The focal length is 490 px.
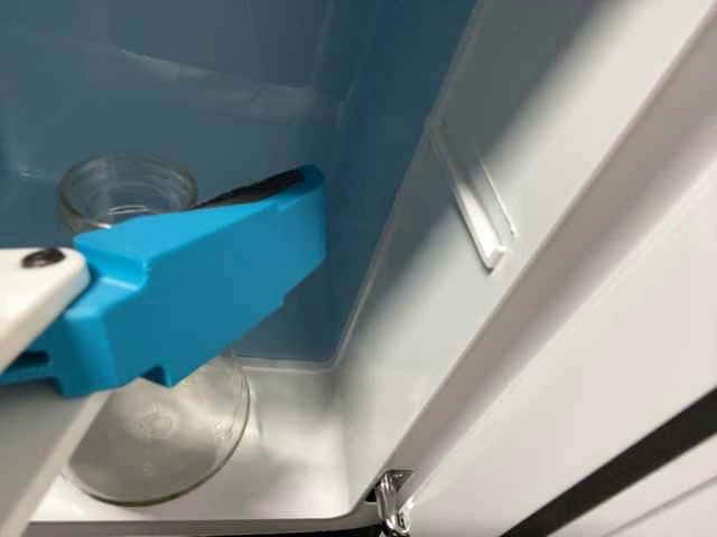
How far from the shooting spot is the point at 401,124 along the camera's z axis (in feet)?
0.691

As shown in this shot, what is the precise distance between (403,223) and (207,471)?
0.144 meters

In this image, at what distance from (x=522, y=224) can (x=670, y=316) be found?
0.036 meters

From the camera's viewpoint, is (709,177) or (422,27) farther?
(422,27)

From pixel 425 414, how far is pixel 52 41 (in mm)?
269

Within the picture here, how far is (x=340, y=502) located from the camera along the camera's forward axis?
228 millimetres

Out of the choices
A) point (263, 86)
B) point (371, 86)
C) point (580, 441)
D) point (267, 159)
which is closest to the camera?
point (580, 441)

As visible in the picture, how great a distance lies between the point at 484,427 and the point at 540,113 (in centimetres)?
9.1

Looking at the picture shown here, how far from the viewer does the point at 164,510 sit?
211 millimetres

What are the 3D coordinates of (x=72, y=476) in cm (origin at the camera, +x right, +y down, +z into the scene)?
(-11.9, 8.7, 20.8)

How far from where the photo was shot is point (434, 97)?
17.9 centimetres

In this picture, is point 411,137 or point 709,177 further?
point 411,137

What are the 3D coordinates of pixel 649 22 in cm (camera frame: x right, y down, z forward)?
(5.2, -4.4, 8.7)

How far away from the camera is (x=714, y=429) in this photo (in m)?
0.092

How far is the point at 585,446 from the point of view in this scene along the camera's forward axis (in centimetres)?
11.8

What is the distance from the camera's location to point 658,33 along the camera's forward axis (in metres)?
0.085

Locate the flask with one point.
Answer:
(158,435)

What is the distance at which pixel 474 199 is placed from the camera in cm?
14.1
